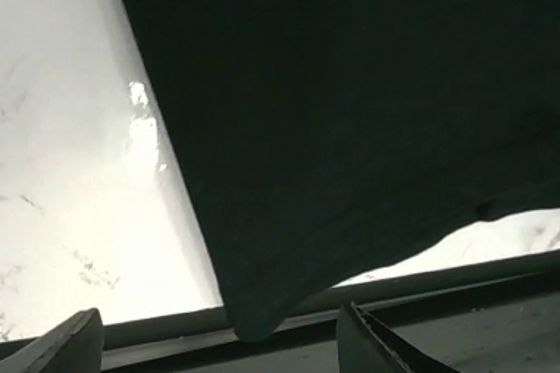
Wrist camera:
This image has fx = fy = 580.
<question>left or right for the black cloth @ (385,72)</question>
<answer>right</answer>
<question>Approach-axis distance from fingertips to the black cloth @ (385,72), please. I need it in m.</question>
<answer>0.103 m</answer>
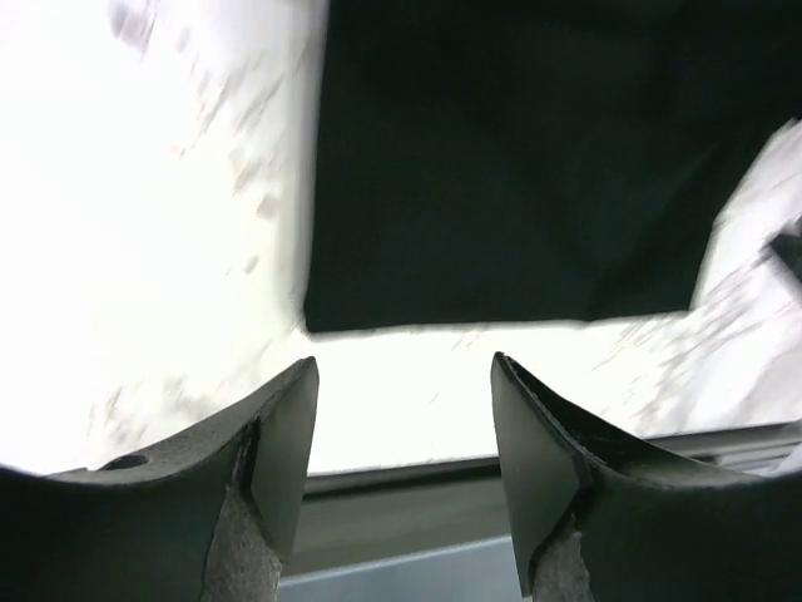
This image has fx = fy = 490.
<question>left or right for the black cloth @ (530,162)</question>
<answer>right</answer>
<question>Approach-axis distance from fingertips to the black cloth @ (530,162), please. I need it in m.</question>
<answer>0.144 m</answer>
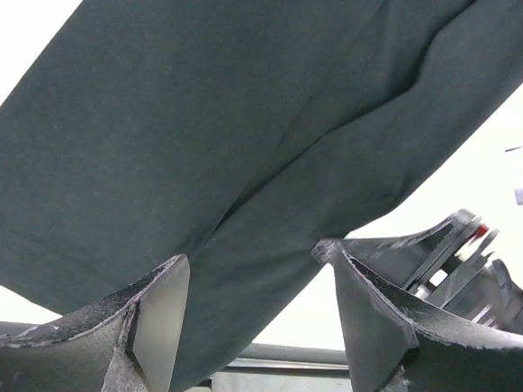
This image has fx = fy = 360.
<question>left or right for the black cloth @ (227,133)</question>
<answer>left</answer>
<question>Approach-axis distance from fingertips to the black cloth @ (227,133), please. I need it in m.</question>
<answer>0.137 m</answer>
